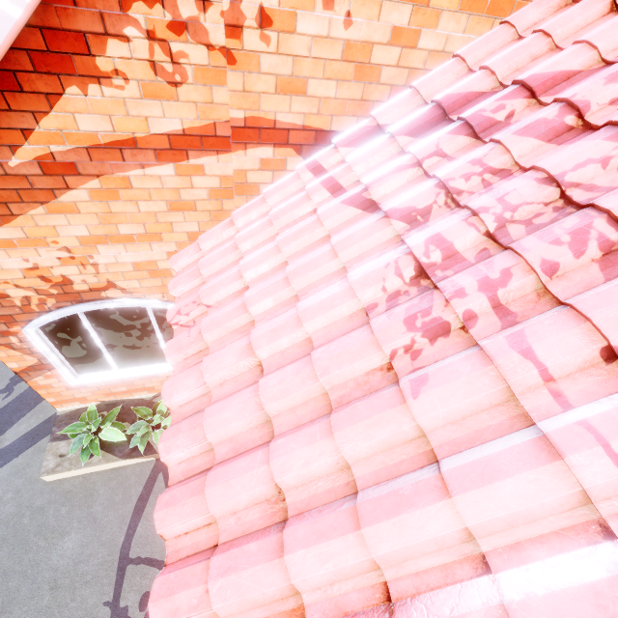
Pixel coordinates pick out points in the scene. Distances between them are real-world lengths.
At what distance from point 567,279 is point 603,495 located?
2.79 feet

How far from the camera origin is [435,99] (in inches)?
90.4

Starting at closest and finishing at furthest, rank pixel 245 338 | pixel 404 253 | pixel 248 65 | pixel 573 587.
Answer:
pixel 573 587 → pixel 404 253 → pixel 245 338 → pixel 248 65

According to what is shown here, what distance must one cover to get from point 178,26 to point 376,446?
2.86 m

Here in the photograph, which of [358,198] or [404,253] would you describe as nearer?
[404,253]

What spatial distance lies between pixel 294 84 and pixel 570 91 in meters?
1.85

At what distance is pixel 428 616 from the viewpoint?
3.48ft

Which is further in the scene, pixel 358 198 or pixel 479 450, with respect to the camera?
pixel 358 198

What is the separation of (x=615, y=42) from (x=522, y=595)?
2858 millimetres

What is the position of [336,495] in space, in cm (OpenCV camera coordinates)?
(13, 87, 144)

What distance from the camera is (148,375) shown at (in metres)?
4.89

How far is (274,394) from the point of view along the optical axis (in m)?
1.78

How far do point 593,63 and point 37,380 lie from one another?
259 inches

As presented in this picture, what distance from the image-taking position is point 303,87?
250cm

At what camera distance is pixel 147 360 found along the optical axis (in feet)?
15.3

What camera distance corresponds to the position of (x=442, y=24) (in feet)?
7.93

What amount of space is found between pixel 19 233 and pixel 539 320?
3976 millimetres

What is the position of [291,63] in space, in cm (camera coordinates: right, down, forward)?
(-14, -188, 237)

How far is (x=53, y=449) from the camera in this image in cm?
466

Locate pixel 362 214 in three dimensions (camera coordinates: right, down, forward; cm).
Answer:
(39, -68, 225)

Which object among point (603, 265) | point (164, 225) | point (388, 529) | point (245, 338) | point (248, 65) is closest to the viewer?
point (388, 529)

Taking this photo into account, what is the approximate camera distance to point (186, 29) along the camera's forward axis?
2.09 metres

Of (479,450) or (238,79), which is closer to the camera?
(479,450)
